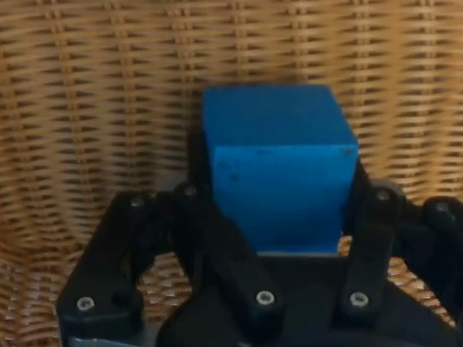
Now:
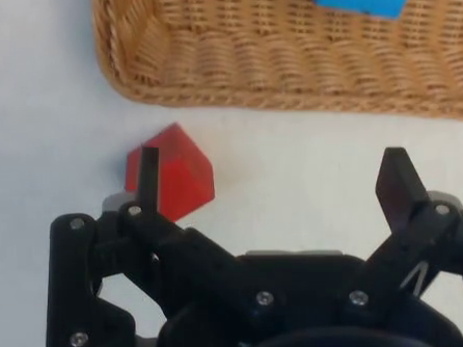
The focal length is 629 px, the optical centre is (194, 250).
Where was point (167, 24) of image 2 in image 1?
[24, 248]
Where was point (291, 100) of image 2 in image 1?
hidden
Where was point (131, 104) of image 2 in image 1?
hidden
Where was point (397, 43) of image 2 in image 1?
hidden
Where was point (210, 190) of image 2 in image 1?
out of view
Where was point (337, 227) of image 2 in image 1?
out of view
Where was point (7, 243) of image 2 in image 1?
out of view
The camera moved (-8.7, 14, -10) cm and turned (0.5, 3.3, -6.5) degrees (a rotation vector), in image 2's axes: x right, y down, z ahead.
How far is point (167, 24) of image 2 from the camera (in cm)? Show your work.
Match in image 1: (24, 248)
Lens distortion: small
Without the rotation = (24, 248) rotated by (-0.5, -3.3, 6.5) degrees = (-14, 232)
Shift in y = 232 - 24 = 208 px
Pixels from centre = 232 - 250 = -18 px
Depth = (focal length · move down - pixels from centre · move ahead) / shift = (629 · 14 - (-18) · (-10)) / 208 = (8806 - 180) / 208 = 8626 / 208 = 41.5 cm
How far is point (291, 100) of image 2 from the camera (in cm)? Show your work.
Match in image 1: hidden, so can't triangulate
Depth ≈ 40.0 cm
